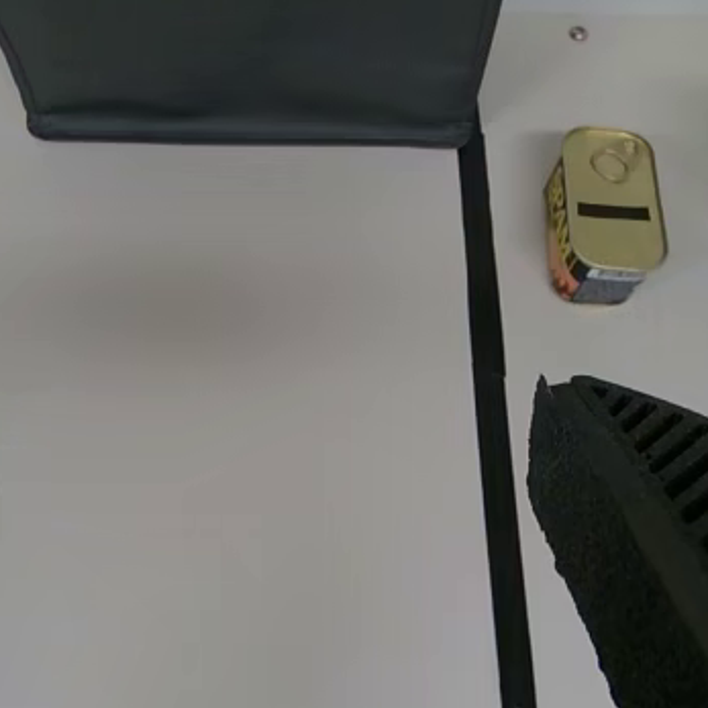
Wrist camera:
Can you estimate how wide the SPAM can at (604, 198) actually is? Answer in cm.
about 6.3 centimeters
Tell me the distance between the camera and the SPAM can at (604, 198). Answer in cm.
about 47.0 centimeters
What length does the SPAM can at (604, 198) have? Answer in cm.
about 10.8 centimeters
